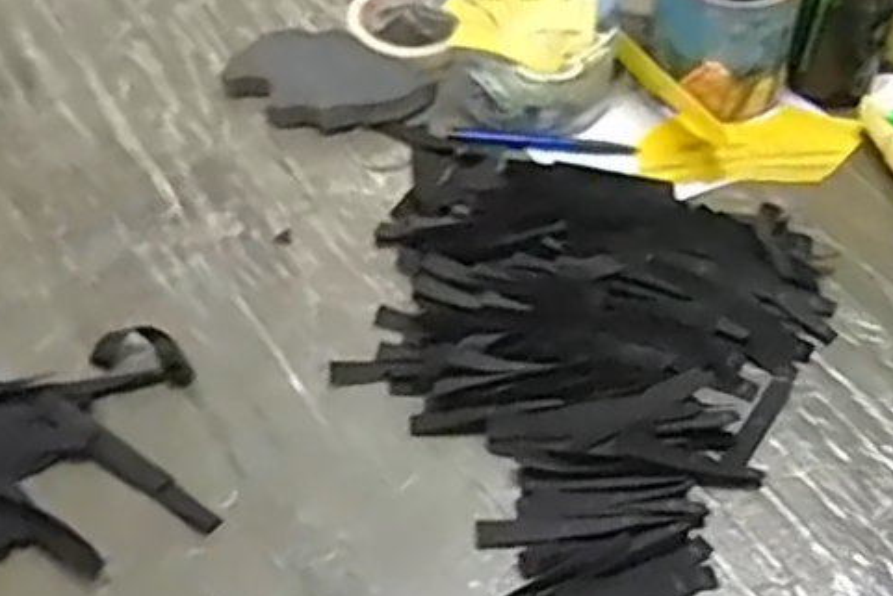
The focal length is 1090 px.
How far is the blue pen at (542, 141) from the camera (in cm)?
80.8
